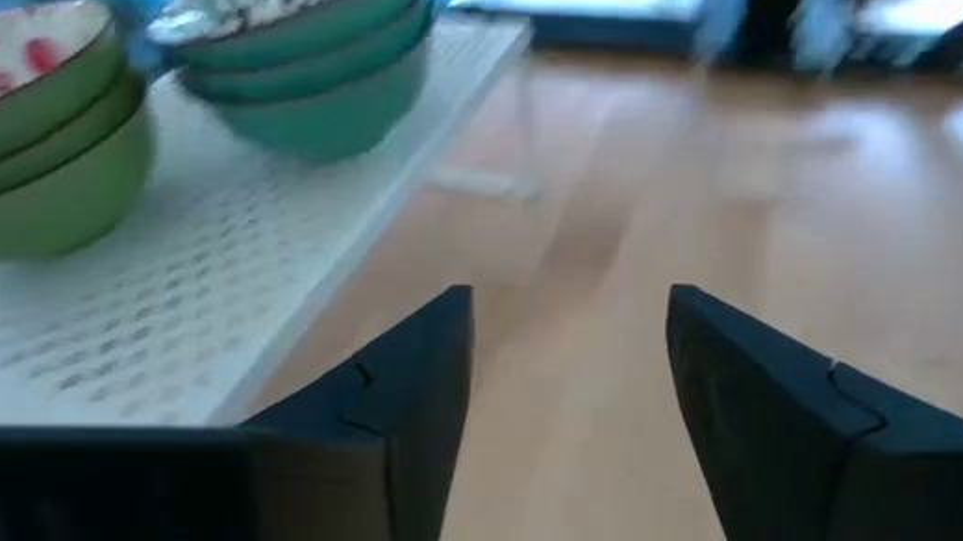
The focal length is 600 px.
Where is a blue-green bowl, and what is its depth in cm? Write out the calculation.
Pixel: (317, 75)
Edges: (200, 98), (429, 23)
Apparent size = √((429 - 200)² + (98 - 23)²) = 241 px
Physical size ≈ 9.9 cm
Distance from the camera = focal length · physical size / apparent size = 600 · 9.9 / 241 = 24.6 cm
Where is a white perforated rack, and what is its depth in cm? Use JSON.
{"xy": [139, 330], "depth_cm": 22.3}
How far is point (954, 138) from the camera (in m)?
0.46
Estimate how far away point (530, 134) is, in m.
0.53
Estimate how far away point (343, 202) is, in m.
0.27
